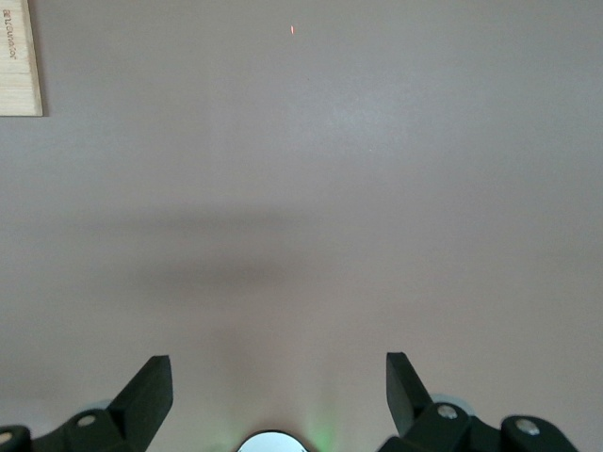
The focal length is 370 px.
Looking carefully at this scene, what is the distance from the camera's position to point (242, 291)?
0.663m

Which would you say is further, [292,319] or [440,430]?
[292,319]

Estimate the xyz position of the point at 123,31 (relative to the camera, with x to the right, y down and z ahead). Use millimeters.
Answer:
(-286, -312, 574)

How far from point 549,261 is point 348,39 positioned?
1.726 feet

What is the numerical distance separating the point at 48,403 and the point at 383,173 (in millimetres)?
776

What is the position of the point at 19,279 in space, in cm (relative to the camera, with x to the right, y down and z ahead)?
(-51.7, 9.4, 65.6)

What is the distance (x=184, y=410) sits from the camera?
712 millimetres

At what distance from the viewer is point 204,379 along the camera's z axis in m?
0.698

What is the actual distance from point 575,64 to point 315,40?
42.4 centimetres

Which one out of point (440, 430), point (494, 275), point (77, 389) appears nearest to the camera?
point (440, 430)

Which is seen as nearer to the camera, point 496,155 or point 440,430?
point 440,430

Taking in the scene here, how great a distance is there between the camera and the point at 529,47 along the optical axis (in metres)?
0.581

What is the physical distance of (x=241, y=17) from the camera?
0.571 m

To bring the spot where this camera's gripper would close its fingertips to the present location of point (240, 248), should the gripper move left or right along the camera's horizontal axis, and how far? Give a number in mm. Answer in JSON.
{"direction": "left", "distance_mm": 101}

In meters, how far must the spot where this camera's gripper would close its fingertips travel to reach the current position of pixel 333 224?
0.483

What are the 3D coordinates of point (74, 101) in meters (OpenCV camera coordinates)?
(-0.377, -0.208, 0.594)

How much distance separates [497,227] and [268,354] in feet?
1.569

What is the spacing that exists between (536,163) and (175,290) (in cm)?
67.1

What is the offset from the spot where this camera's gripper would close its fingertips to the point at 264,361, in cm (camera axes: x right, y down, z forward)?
(-6.4, 19.4, 52.7)

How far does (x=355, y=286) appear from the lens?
26.07 inches

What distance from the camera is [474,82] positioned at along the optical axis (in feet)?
1.942

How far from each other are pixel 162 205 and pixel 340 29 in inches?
16.30

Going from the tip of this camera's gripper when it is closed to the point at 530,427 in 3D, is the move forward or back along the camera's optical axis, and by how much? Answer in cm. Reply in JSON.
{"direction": "back", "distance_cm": 7.0}

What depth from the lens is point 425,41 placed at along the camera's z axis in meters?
0.579

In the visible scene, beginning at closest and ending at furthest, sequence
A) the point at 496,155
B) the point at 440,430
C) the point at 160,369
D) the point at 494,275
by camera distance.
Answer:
1. the point at 440,430
2. the point at 160,369
3. the point at 496,155
4. the point at 494,275

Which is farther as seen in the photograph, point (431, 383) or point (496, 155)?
point (431, 383)

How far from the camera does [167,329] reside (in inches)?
26.66
